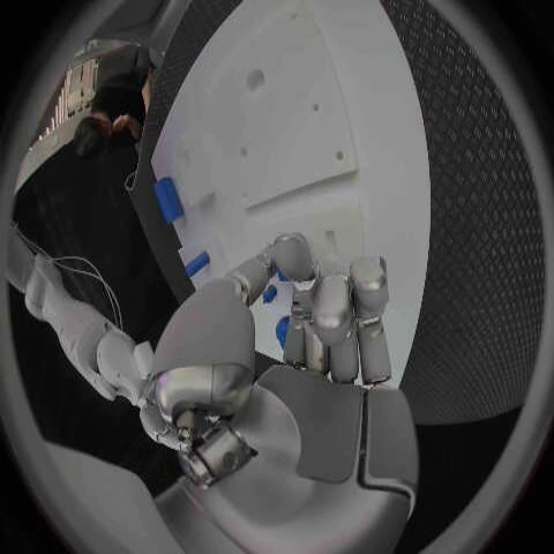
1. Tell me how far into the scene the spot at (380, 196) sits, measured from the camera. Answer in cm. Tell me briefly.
Close to 9.0 cm.
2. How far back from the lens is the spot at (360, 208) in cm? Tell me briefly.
Approximately 10.0 cm.
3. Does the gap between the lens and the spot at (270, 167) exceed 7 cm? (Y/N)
Y
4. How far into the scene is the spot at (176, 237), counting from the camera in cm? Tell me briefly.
Close to 29.7 cm.
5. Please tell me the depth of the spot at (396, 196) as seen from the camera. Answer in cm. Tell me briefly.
The camera is 8.4 cm from the spot at (396, 196).
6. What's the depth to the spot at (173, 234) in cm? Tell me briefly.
Depth: 30.1 cm.
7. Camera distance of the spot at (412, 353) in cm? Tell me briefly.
Maybe 12.8 cm.
